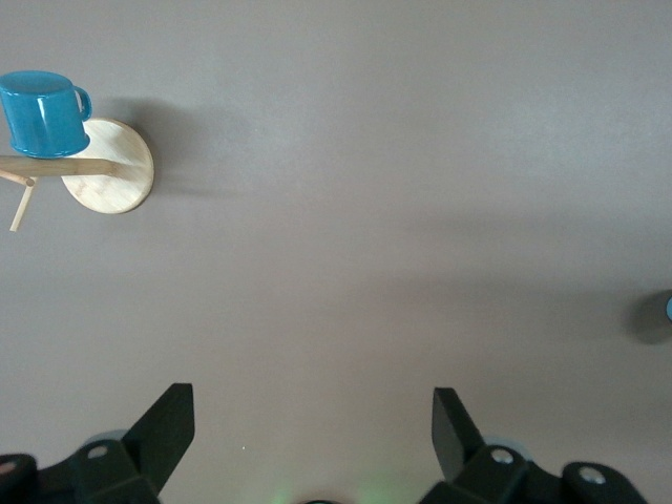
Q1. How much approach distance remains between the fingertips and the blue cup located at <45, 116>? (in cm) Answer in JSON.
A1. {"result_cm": 26.7}

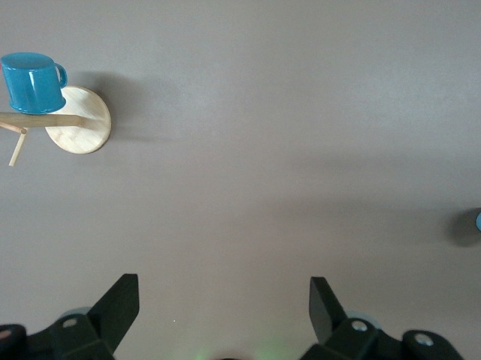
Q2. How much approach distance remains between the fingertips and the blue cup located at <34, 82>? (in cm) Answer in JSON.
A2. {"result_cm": 26.9}

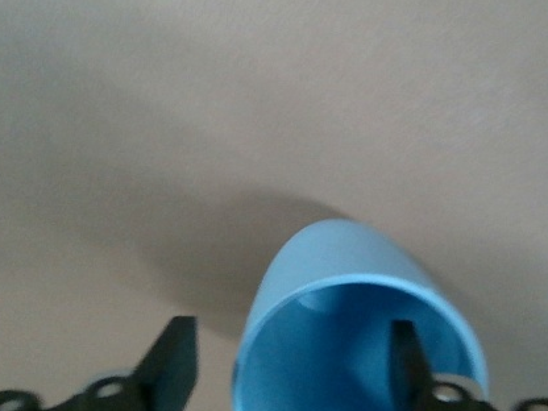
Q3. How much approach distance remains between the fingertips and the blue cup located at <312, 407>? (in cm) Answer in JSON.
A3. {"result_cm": 2.1}

